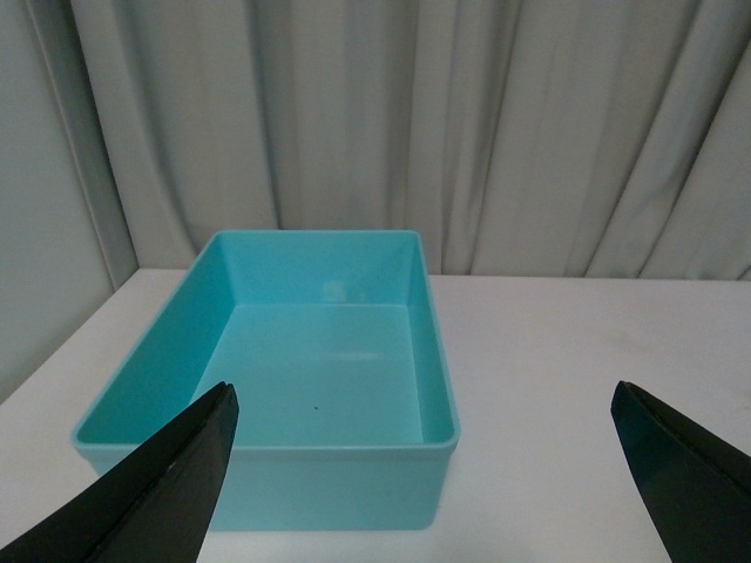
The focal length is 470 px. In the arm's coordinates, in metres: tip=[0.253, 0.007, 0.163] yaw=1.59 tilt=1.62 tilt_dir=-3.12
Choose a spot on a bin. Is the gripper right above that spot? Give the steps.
Bin: at (295, 353)
Where the gripper would land: below the image
Error right in the image ≈ -0.089 m
Error up in the image ≈ 0.334 m
Image right, in the arm's axes = (cos(yaw), sin(yaw)) = (cos(1.59), sin(1.59)) = (-0.019, 1.000)
Image up, in the arm's axes = (-sin(yaw), cos(yaw)) = (-1.000, -0.019)
Move = error right × image right + error up × image up = -0.089 × (-0.019, 1.000) + 0.334 × (-1.000, -0.019) = (-0.332, -0.095) m
Target = tip + move = (0.253, 0.007) + (-0.332, -0.095) = (-0.079, -0.088) m
Distance to move = √((-0.332)² + (-0.095)²) = 0.345 m
Lined up (within 0.02 m)? 0.345 ≥ 0.02, so no
